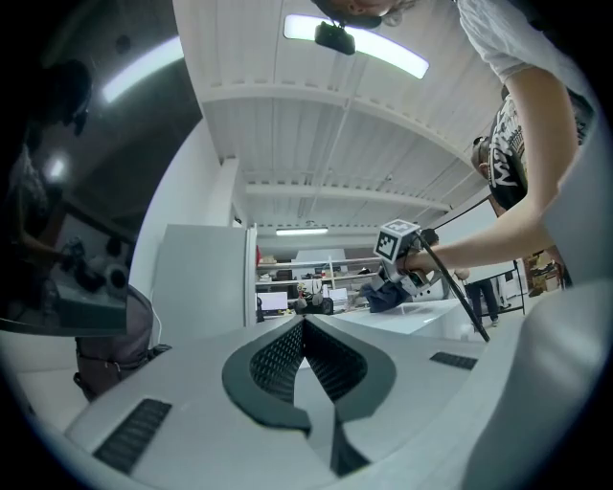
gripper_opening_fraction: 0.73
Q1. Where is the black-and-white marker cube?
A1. It is on the device next to the person's hand.

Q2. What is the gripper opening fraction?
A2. 0.73

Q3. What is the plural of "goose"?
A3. Geese

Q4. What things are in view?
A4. Gripper jaws, people, a marker cube, shelves, a backpack, ceiling lights

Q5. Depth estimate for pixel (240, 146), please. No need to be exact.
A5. Pixel (240, 146) lies at roughly 1.6 m from the camera.

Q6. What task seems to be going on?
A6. Someone seems to be handling a gripper-like device with a marker cube on it, but the exact task isn't clear.

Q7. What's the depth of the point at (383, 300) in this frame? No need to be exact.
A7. The camera depth at the point at (383, 300) is 0.3 m.

